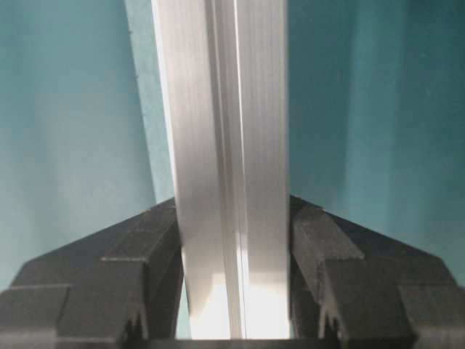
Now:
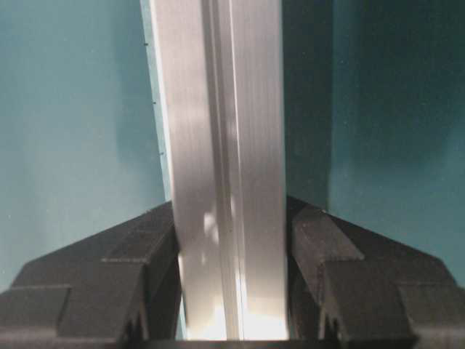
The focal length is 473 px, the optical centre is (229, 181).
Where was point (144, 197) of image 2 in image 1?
[131, 148]
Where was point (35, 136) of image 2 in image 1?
[47, 102]
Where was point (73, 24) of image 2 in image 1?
[74, 18]
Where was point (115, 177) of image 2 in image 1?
[108, 133]
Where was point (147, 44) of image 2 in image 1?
[131, 32]
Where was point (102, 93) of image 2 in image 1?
[97, 70]
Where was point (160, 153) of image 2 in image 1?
[143, 115]
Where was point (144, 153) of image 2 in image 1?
[131, 114]
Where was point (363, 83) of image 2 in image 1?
[291, 62]
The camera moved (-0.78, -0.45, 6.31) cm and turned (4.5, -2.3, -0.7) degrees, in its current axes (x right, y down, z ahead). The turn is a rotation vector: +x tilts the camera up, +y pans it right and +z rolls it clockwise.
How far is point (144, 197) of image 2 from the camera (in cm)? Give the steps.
Same point in image 1: (131, 148)
Lens distortion: small
Without the rotation = (131, 148) rotated by (-4.5, 2.3, 0.7) degrees = (151, 184)
Shift in y = 184 - 197 = -13 px
Pixels from centre = 184 - 181 = 3 px
Depth = (focal length × move down - pixels from centre × move ahead) / shift = (473 × (-0.45) - 3 × 6.31) / (-13) = (-212.85 - 18.93) / (-13) = -231.78 / (-13) = 17.8 cm
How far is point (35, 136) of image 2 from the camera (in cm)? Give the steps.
Same point in image 1: (47, 102)
Lens distortion: small
Without the rotation = (47, 102) rotated by (-4.5, 2.3, 0.7) degrees = (71, 139)
Shift in x = 71 - 35 = 36 px
Pixels from centre = 71 - 229 = -158 px
Depth = (focal length × move right - pixels from centre × move ahead) / shift = (473 × (-0.78) - (-158) × 6.31) / 36 = (-368.94 - (-996.98)) / 36 = 628.04 / 36 = 17.4 cm
